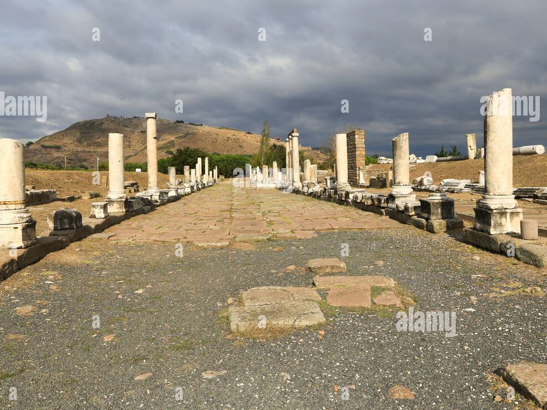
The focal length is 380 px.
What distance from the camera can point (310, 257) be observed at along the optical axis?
5.63 m

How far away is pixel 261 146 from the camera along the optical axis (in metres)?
41.2

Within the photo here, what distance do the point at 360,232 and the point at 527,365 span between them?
5.46 m

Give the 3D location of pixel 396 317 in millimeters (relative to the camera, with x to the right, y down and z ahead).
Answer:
(1057, 971, 3326)

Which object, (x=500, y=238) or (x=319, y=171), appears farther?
(x=319, y=171)

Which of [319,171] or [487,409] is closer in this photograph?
[487,409]

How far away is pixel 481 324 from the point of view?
10.4 feet

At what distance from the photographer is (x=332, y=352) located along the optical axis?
273 centimetres

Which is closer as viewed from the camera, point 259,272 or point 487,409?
point 487,409

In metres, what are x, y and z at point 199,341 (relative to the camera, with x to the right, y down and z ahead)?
(-0.57, 1.05, 2.94)

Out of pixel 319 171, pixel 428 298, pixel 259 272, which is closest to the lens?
pixel 428 298

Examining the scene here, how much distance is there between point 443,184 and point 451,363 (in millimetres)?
17466

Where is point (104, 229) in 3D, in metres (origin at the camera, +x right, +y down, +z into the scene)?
(-3.78, 0.54, 8.46)

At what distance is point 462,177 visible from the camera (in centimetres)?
2168

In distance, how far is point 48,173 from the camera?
22192 mm

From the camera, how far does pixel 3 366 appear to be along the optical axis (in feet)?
8.44

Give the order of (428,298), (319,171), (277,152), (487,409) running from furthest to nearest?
(277,152) > (319,171) > (428,298) > (487,409)

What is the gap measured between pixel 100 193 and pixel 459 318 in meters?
20.2

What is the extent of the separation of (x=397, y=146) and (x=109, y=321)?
847cm

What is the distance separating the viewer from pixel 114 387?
231 centimetres

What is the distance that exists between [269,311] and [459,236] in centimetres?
501

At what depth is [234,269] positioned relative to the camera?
5.12 meters

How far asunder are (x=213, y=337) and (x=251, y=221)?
265 inches
